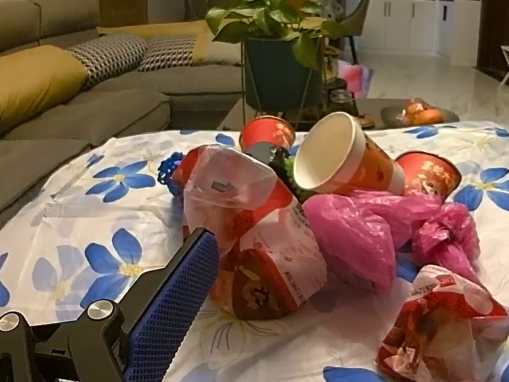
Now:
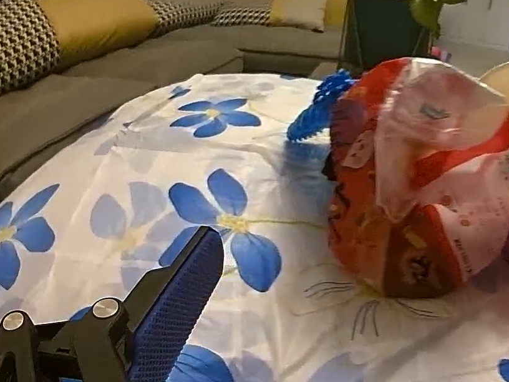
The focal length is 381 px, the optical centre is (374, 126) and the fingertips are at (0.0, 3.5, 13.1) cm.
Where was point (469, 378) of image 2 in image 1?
[297, 381]
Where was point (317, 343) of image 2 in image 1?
[187, 355]
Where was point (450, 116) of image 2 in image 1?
[235, 188]
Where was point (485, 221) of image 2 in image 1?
[300, 257]
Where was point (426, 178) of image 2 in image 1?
[243, 229]
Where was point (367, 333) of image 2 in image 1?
[221, 347]
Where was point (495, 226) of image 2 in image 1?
[310, 260]
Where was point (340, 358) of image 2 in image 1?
[201, 366]
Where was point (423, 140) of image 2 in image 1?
[222, 206]
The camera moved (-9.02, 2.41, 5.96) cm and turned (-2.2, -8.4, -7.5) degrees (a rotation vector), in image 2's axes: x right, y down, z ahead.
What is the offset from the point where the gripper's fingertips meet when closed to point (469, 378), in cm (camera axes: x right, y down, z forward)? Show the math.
In image 1: (297, 381)
Lens distortion: too large to triangulate
Depth by eye ≈ 16.1 cm
Right of the camera ≈ 4.9 cm
Down from the camera ≈ 13.1 cm
Offset = (right, down, depth) - fingertips = (4.9, 13.1, 16.1) - (0.0, 3.5, 13.1) = (4.9, 9.6, 3.0) cm
Between the fingers? no
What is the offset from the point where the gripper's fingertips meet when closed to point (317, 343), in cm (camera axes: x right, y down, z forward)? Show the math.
In image 1: (187, 355)
Lens distortion: too large to triangulate
Depth by eye ≈ 17.4 cm
Right of the camera ≈ -3.0 cm
Down from the camera ≈ 11.4 cm
Offset = (right, down, depth) - fingertips = (-3.0, 11.4, 17.4) - (0.0, 3.5, 13.1) = (-3.0, 7.9, 4.3) cm
Between the fingers? no
